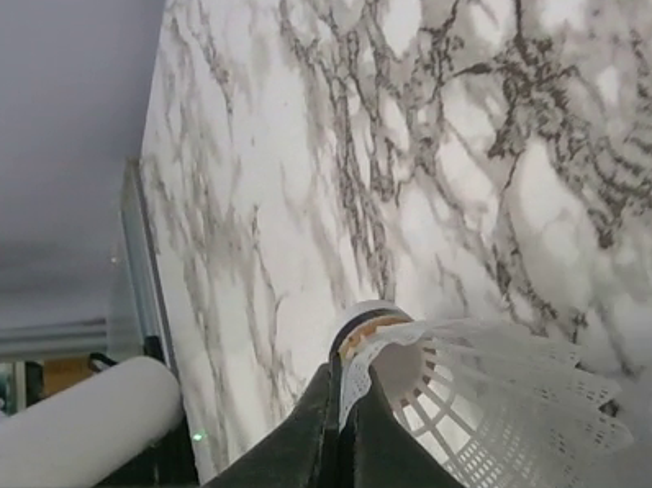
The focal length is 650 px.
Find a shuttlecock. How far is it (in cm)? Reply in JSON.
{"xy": [493, 397], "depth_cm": 16.5}
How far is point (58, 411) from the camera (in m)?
0.47
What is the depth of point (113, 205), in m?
0.68
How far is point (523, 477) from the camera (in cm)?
15.8
